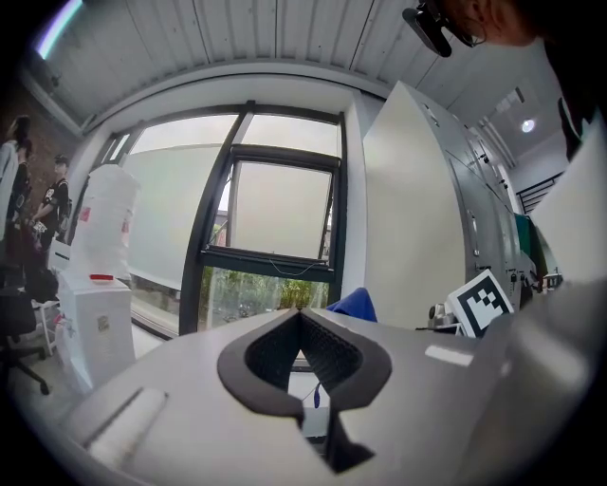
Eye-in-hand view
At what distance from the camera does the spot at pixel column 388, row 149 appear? About 490 mm.
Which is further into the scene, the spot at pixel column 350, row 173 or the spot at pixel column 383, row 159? The spot at pixel column 350, row 173.
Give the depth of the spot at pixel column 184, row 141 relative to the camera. About 1008 mm.
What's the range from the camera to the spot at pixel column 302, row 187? About 1125 mm.
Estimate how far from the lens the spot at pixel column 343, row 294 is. About 776 mm.
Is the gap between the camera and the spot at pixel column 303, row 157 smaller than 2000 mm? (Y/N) Y.
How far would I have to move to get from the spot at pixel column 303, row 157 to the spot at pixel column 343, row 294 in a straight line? About 1001 mm.
